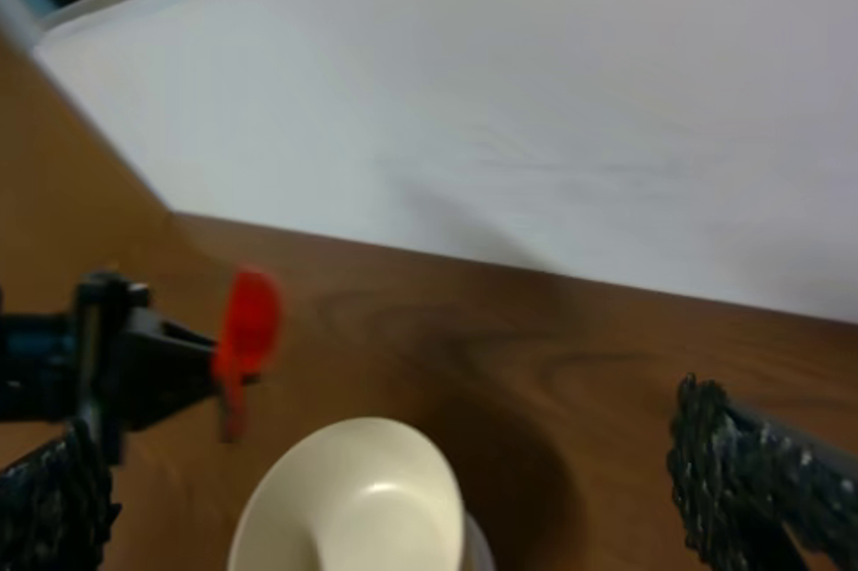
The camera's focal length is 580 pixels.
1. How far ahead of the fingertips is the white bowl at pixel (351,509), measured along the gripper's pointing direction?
9.7 in.
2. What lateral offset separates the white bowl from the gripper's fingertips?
Left: 0.6 in.
